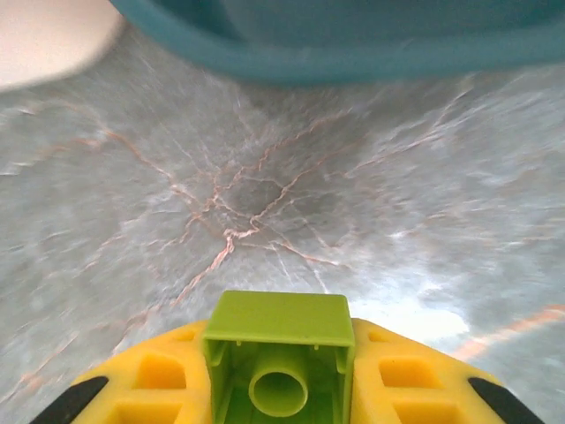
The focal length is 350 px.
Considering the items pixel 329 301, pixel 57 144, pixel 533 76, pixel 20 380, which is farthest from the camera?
pixel 20 380

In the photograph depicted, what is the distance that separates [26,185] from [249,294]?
124mm

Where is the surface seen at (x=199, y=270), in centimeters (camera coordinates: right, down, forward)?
(-3.7, 2.6, 14.5)

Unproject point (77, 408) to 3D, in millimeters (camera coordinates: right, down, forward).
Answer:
(-33, 31, 54)

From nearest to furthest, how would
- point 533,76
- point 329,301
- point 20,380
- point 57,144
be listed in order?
point 329,301 → point 533,76 → point 57,144 → point 20,380

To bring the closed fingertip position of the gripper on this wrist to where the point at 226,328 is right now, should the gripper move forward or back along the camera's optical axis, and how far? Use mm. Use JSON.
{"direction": "back", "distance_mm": 22}

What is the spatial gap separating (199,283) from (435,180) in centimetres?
10.4

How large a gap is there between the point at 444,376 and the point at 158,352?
0.06 metres

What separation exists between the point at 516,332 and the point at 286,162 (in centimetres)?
11.4

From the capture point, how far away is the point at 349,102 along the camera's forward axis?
0.13 meters

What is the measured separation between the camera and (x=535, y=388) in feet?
0.46

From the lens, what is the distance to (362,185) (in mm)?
132

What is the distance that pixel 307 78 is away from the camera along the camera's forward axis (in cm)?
6.4

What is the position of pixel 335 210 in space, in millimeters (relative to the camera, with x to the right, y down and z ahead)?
(19, 1, 135)

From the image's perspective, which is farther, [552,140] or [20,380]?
[20,380]

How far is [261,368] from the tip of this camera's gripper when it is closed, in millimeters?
22

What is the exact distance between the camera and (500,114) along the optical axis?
0.404 feet

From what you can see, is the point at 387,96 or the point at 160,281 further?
the point at 160,281

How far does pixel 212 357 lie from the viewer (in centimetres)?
7.1

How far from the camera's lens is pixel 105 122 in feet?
0.45

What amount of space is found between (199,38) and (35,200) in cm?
12.6

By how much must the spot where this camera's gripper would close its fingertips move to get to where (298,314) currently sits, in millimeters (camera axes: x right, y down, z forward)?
(2, -12, -17)

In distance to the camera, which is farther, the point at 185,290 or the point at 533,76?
the point at 185,290

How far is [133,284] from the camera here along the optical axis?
0.488ft

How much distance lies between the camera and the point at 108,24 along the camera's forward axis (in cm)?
11.9

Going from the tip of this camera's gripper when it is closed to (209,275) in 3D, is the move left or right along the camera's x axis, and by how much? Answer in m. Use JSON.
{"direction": "left", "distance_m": 0.032}

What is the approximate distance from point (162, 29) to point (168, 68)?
0.239 feet
